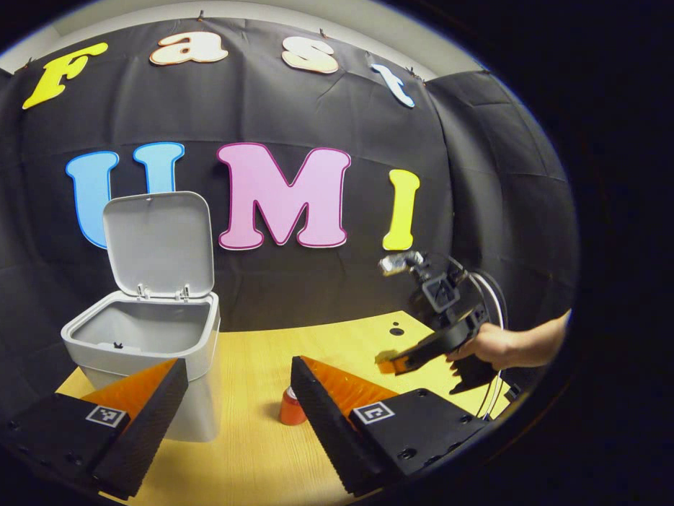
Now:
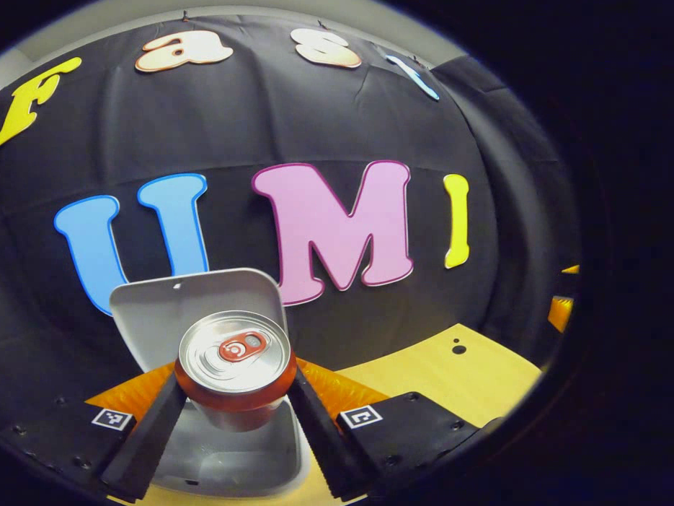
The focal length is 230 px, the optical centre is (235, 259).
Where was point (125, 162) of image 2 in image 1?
[128, 129]
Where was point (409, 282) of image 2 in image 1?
[343, 253]
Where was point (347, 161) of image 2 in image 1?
[297, 145]
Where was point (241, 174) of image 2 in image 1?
[211, 146]
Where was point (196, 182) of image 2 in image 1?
[177, 149]
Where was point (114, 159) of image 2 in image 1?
[120, 127]
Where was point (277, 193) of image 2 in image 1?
[234, 162]
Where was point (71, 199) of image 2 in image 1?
[82, 152]
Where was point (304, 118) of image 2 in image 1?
[268, 110]
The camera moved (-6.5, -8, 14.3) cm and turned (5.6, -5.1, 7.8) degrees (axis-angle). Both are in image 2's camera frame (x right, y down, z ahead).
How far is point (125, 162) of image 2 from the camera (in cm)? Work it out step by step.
Same point in image 1: (128, 129)
Lens distortion: too large to triangulate
Depth by eye ~ 37.3 cm
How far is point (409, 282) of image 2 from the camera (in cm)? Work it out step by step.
Same point in image 1: (343, 253)
Lens distortion: too large to triangulate
Depth by eye ~ 45.1 cm
